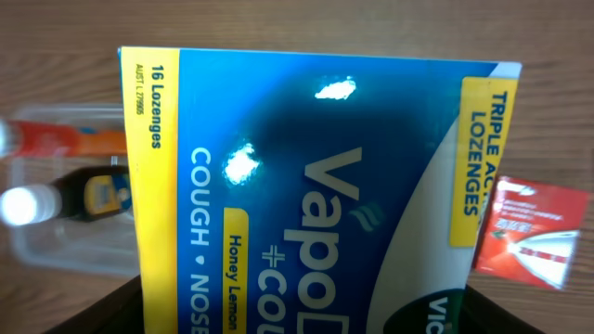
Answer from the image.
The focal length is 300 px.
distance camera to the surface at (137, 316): 0.07 meters.
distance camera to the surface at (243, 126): 0.06 meters.
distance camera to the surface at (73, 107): 0.35 meters.
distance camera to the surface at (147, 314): 0.07 meters.
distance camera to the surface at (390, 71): 0.06 meters.
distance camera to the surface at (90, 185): 0.28 meters.
